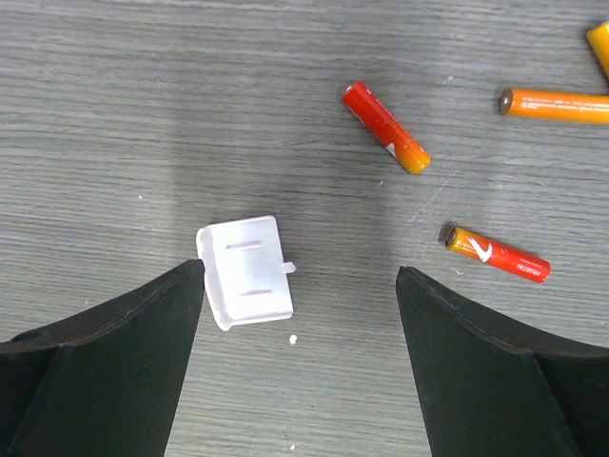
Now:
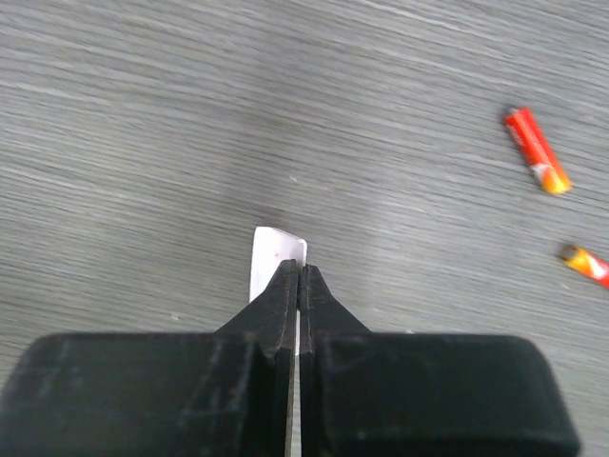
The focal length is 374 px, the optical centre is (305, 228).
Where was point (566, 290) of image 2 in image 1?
[460, 276]
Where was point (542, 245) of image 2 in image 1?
[422, 230]
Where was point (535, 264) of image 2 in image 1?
[417, 251]
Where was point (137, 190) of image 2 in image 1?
[4, 228]
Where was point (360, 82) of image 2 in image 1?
[182, 88]
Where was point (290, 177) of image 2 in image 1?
[137, 196]
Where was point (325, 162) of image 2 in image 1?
[167, 176]
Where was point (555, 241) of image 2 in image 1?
[435, 224]
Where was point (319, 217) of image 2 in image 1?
[173, 231]
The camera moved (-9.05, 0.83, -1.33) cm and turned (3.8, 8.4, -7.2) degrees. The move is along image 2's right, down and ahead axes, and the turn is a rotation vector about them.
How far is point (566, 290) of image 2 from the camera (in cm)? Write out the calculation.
In image 1: (460, 276)
Lens distortion: small
Corrected for the turn = (460, 276) rotated by (-3.8, -8.4, 7.2) degrees = (392, 314)
Parallax in x = 392 − 566 = -174 px
Pixels from centre = 392 − 305 = 87 px
Depth = (focal length × move right − pixels from centre × move ahead) ÷ parallax = (374 × (-9.05) − 87 × (-1.33)) ÷ (-174) = (-3384.7 − (-115.71)) ÷ (-174) = -3268.99 ÷ (-174) = 18.8 cm
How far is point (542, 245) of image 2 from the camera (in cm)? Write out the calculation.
In image 1: (422, 230)
Lens distortion: small
Corrected for the turn = (422, 230) rotated by (-3.8, -8.4, 7.2) degrees = (362, 265)
Parallax in x = 362 − 542 = -180 px
Pixels from centre = 362 − 305 = 57 px
Depth = (focal length × move right − pixels from centre × move ahead) ÷ parallax = (374 × (-9.05) − 57 × (-1.33)) ÷ (-180) = (-3384.7 − (-75.81)) ÷ (-180) = -3308.89 ÷ (-180) = 18.4 cm
